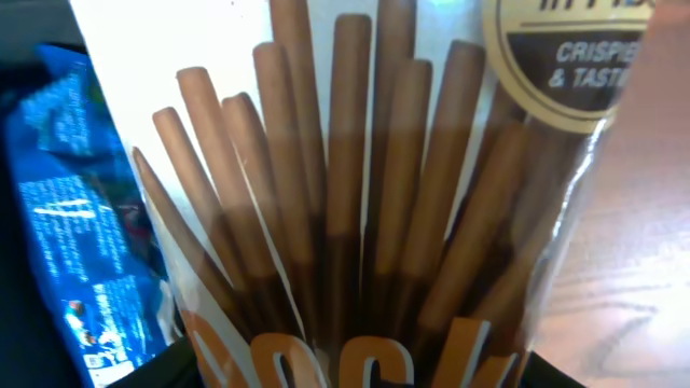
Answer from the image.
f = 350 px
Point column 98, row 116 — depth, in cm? Roughly 13.3 cm.
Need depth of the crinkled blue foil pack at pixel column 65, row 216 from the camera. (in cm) Roughly 13.4 cm.
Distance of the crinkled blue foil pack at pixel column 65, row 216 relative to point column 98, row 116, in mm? Roughly 40 mm.
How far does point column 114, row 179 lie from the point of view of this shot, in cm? Roughly 14.0 cm.
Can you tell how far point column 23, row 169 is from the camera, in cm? Roughly 12.8 cm.
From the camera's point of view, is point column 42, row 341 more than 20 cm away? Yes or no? No.
